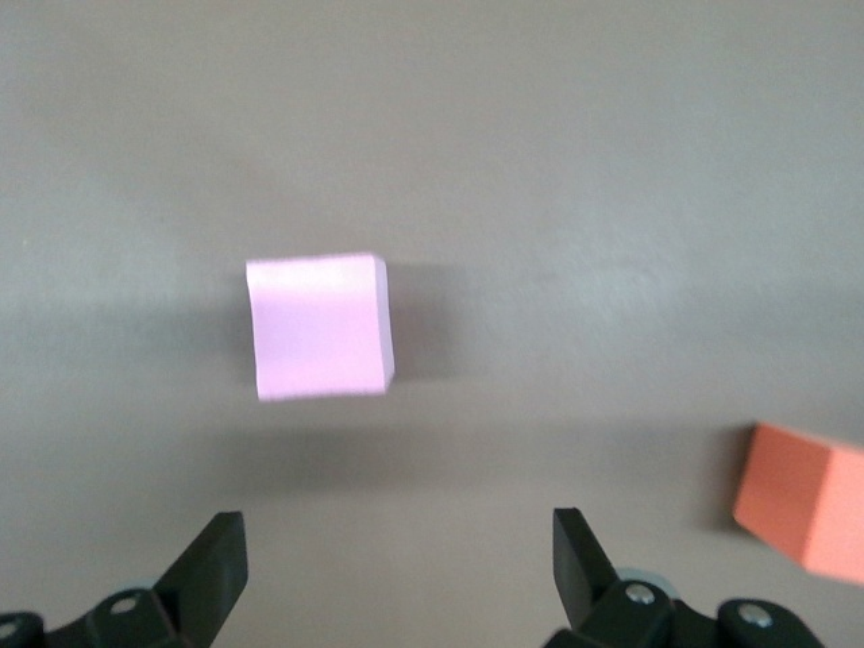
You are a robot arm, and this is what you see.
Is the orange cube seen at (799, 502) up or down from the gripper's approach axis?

down

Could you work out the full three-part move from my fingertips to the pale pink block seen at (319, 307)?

1.6 inches left / 2.3 inches up / 3.1 inches forward

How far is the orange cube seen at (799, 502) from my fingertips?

8.4 inches

